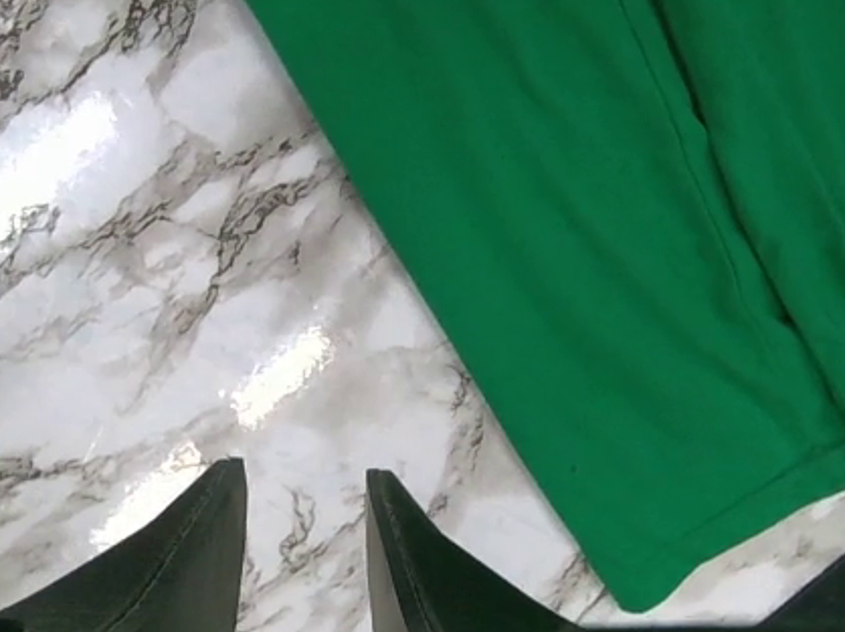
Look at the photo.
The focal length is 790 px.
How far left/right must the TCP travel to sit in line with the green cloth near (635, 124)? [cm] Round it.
From here, 12 centimetres right.
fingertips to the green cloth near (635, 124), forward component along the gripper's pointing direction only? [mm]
171 millimetres along the approach axis.
